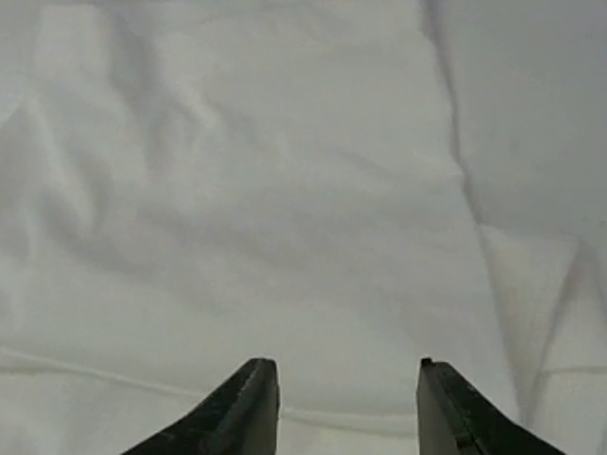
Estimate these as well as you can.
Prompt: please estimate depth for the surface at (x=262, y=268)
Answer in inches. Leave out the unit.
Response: 11.9

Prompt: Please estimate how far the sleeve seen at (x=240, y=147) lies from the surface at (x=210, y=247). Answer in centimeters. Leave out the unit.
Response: 4.5

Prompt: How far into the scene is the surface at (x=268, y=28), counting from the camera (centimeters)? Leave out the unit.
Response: 32.4

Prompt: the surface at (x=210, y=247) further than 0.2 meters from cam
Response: yes

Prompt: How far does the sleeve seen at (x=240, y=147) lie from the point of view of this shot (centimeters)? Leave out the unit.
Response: 31.4

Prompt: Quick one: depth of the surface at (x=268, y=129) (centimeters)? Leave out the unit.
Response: 31.5

